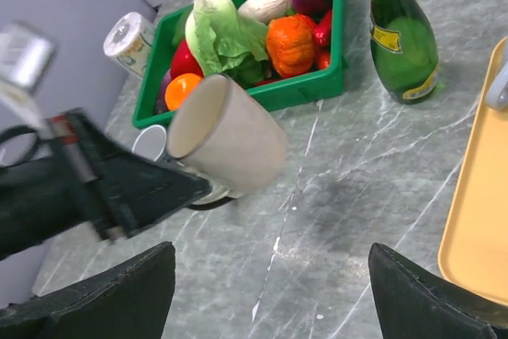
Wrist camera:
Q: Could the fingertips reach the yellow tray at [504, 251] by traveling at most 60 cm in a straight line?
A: yes
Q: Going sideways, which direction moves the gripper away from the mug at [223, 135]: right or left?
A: right
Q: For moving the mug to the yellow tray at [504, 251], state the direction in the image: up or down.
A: down
